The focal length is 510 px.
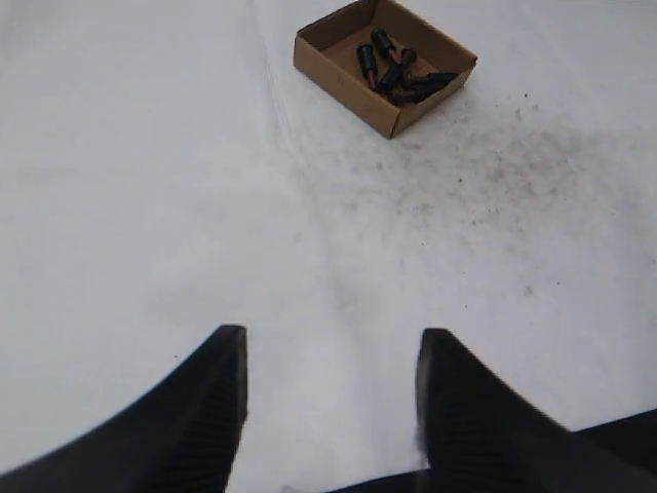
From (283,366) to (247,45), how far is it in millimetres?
373

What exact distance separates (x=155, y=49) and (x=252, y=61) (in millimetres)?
102

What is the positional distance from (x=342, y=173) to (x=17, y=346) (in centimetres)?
29.9

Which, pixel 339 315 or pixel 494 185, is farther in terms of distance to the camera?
pixel 494 185

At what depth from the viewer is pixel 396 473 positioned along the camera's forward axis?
1.139 ft

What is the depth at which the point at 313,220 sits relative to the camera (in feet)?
1.49

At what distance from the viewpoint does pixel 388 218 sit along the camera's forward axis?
0.47 m

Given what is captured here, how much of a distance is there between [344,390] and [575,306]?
9.00 inches

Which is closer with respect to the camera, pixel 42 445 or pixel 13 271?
pixel 42 445

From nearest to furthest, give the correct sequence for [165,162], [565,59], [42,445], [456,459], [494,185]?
[456,459] → [42,445] → [165,162] → [494,185] → [565,59]

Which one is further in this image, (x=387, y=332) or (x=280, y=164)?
(x=280, y=164)

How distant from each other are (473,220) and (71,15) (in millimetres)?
475

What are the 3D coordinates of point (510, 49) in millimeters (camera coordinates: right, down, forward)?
(237, -229, 668)

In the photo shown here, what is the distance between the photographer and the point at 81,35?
0.54 m

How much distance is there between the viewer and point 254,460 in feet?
1.10

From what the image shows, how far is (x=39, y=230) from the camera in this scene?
1.317ft

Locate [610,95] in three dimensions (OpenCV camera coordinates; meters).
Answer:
(0.357, -0.165, 0.650)

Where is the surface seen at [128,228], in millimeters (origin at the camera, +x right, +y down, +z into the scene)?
(-164, 3, 417)

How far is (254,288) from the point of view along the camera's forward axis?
406 millimetres

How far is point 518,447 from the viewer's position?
0.07 meters

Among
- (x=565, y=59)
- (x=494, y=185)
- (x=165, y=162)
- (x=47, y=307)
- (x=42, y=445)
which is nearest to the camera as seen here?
(x=42, y=445)

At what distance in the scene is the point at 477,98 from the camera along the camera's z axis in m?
0.60

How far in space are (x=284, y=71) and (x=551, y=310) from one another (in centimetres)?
36.5
